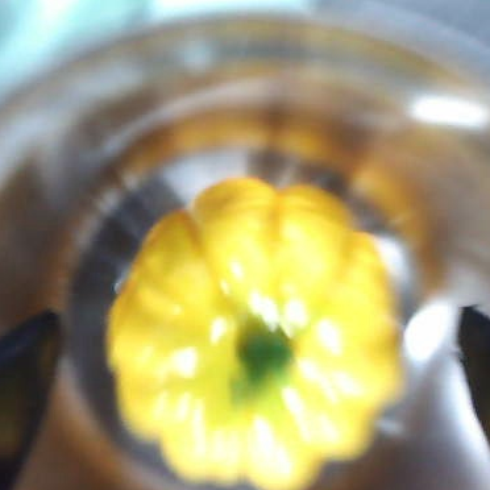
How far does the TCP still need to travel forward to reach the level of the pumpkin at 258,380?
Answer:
roughly 12 mm
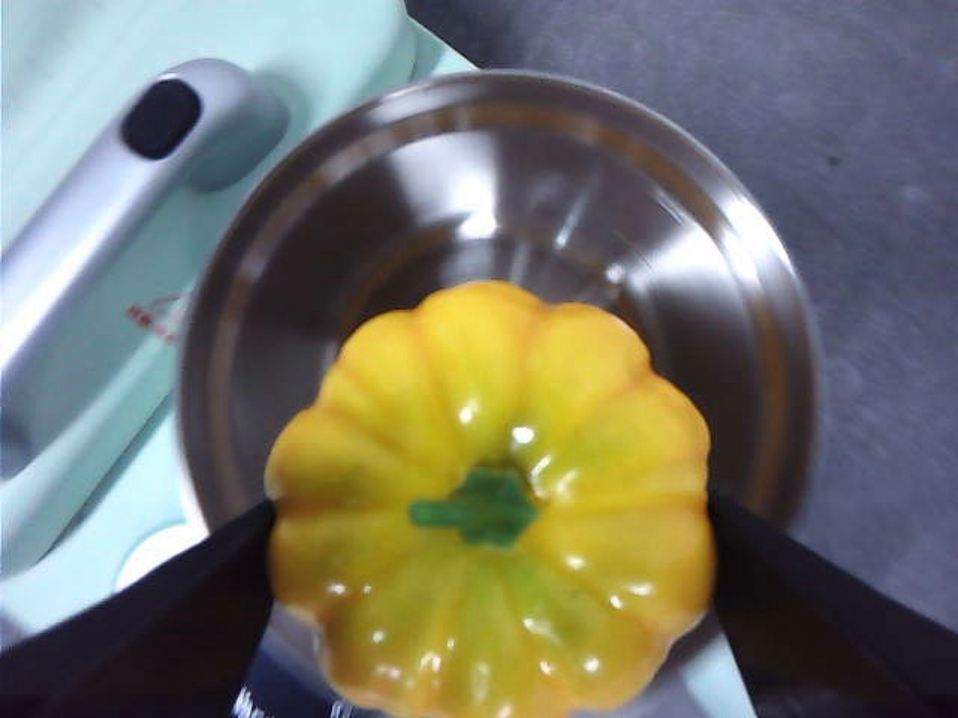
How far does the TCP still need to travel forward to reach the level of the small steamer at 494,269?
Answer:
roughly 95 mm
